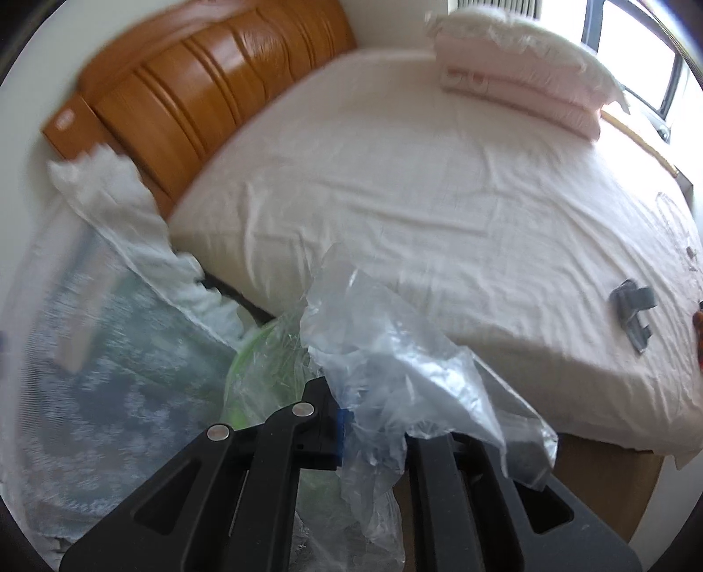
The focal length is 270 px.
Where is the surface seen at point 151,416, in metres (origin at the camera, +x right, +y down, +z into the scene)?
(-0.318, 0.203, 0.309)

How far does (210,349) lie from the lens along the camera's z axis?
15.40 inches

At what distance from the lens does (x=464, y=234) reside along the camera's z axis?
0.465 meters

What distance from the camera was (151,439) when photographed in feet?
1.020

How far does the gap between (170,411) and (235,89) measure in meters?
0.931

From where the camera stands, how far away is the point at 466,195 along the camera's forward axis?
0.508 metres

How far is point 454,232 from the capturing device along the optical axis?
0.470 metres

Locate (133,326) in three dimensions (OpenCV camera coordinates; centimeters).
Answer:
(-27.8, 4.7, 26.2)

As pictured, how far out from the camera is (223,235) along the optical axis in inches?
21.64

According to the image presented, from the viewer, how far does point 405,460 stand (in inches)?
2.76

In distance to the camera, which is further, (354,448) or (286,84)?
(286,84)

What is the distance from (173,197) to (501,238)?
0.855 m

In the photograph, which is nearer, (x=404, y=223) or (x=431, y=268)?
(x=431, y=268)

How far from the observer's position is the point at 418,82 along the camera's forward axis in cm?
78.1

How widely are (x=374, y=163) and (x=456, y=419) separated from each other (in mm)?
614

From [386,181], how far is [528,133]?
526 mm

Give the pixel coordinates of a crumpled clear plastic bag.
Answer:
(395, 352)

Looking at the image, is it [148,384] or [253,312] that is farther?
[253,312]
